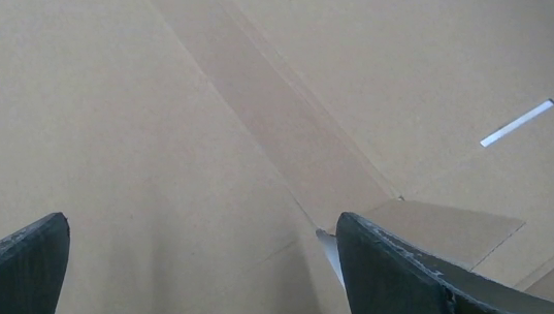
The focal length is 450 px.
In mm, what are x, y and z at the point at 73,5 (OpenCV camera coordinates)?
(-127, -95, 264)

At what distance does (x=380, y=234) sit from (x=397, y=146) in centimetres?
13.4

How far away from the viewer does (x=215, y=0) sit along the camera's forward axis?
29.6 cm

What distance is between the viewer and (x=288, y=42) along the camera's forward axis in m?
0.284

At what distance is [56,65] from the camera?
24.5 cm

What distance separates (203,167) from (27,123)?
10.0cm

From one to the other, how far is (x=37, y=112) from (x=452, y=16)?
0.886 ft

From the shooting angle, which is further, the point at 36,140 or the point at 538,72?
the point at 538,72

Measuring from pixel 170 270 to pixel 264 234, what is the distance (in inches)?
1.80

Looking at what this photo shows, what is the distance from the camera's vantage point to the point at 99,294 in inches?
7.30

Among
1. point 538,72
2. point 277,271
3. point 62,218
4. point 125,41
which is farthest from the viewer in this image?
point 538,72

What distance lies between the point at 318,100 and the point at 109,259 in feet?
0.470

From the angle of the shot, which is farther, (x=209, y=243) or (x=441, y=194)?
(x=441, y=194)

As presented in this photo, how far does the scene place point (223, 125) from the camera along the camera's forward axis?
0.232 metres

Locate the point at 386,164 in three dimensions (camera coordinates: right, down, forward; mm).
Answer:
(56, 4, 244)

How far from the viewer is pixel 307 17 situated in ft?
0.981

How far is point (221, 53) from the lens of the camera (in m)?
0.272

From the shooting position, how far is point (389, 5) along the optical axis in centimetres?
31.4

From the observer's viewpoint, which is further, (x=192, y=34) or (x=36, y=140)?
(x=192, y=34)

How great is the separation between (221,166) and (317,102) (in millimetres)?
72

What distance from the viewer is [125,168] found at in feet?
0.716

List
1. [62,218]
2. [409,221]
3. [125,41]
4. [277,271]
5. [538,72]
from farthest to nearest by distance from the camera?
[538,72], [125,41], [409,221], [277,271], [62,218]

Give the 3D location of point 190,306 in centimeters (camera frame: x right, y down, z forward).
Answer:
(-3.7, 6.4, 18.7)
